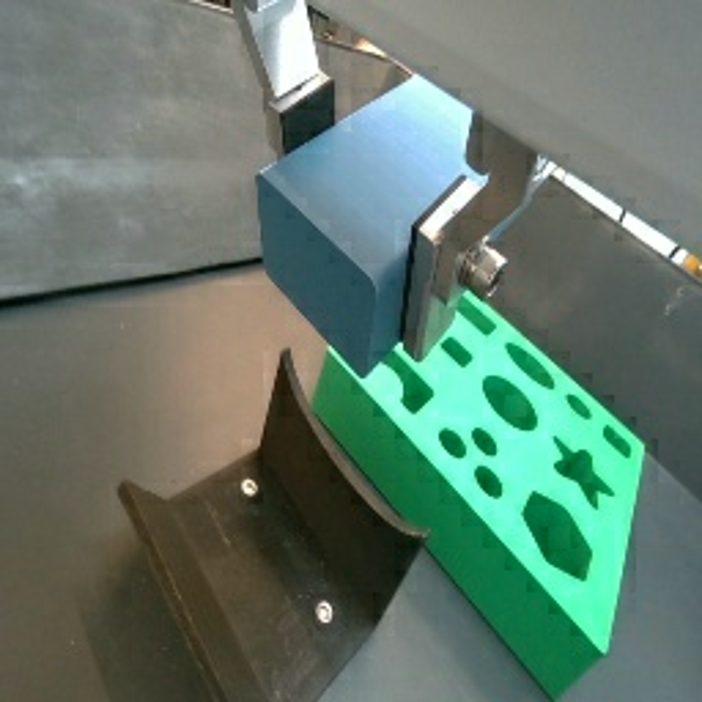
Give me the depth of the point at (470, 250).
1. 9 in
2. 4 in
-> 2.
Estimate the distance between the camera and the point at (352, 72).
1. 24 in
2. 43 in
-> 1.
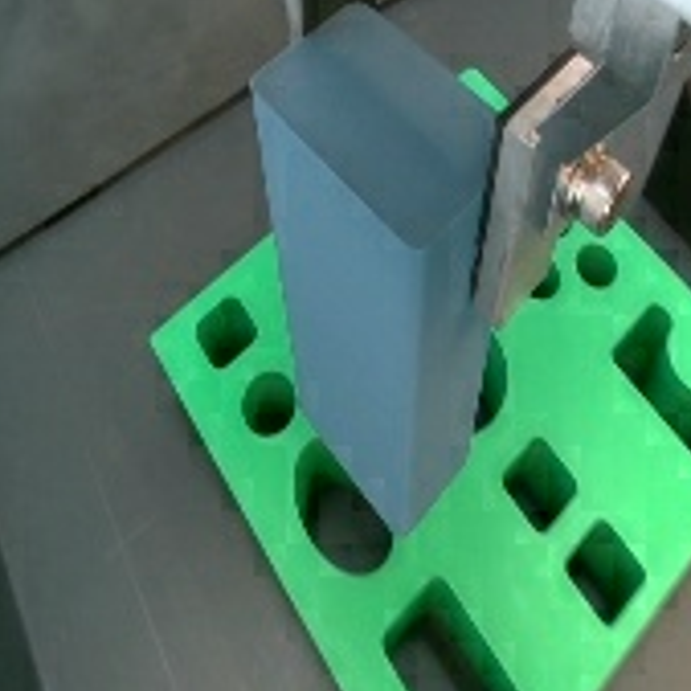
Give me the depth of the point at (116, 353).
1. 25 in
2. 9 in
3. 15 in
-> 3.
Estimate the distance between the camera and the point at (206, 333).
1. 9 in
2. 31 in
3. 13 in
4. 20 in
-> 3.
